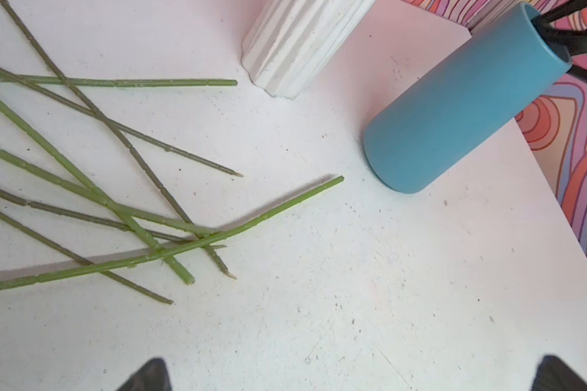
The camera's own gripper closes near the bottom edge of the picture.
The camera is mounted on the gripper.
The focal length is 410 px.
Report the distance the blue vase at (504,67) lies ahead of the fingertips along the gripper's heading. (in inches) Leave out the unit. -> 11.4
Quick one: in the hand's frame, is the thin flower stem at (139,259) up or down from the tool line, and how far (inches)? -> down 3.7
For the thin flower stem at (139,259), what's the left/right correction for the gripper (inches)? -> left 5.5
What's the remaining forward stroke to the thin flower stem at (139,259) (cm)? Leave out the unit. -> 14.9
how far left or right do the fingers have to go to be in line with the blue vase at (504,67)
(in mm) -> right 136
